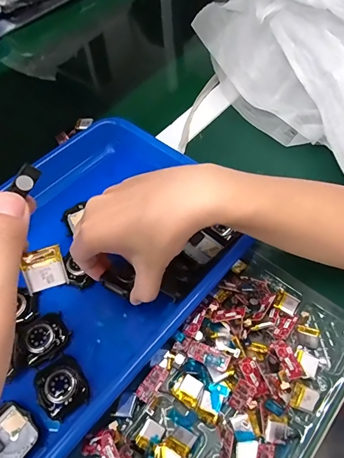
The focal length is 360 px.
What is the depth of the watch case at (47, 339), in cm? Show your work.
Edge pixels: (19, 353), (67, 327)
Physical size ≈ 4.6 cm
Size in the image = sqrt((67 - 19)^2 + (353 - 327)^2) = 55 px
Depth = focal length * physical size / size in the image = 360 * 4.6 / 55 = 30.1 cm
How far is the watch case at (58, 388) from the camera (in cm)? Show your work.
Edge pixels: (39, 403), (83, 373)
Physical size ≈ 4.3 cm
Size in the image = sqrt((83 - 39)^2 + (403 - 373)^2) = 53 px
Depth = focal length * physical size / size in the image = 360 * 4.3 / 53 = 29.2 cm
